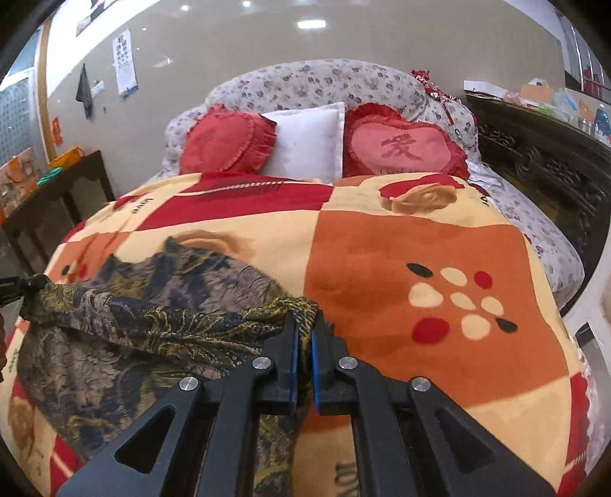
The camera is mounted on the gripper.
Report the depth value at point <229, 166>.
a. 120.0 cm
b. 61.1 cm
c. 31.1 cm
b

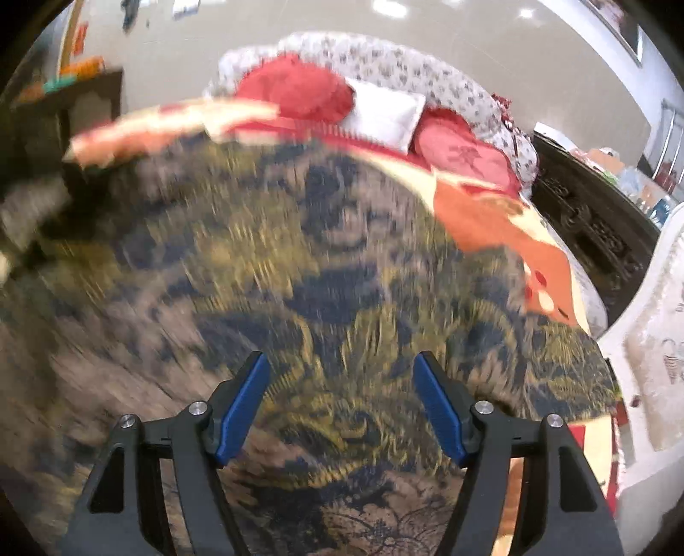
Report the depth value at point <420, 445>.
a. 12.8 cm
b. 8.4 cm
a

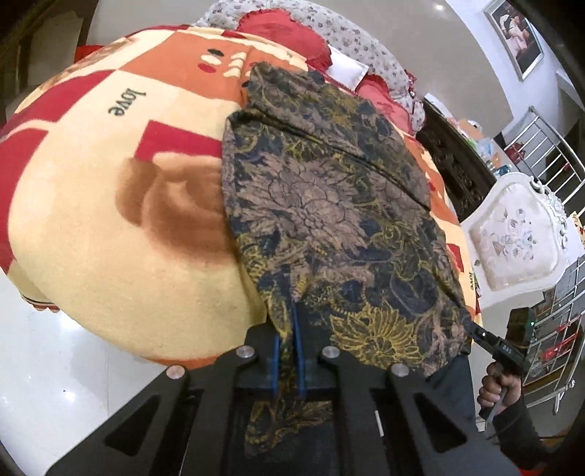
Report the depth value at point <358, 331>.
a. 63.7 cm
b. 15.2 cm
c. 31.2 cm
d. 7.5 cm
b

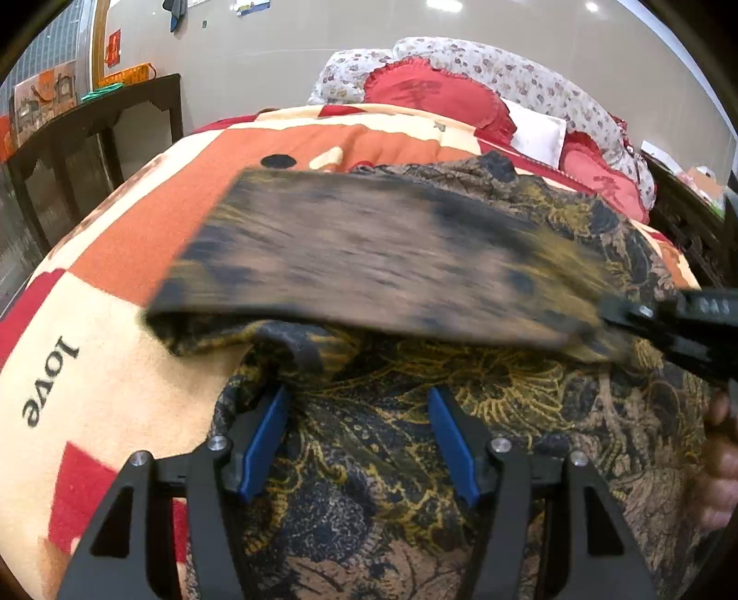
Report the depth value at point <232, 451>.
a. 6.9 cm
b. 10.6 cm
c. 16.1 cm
a

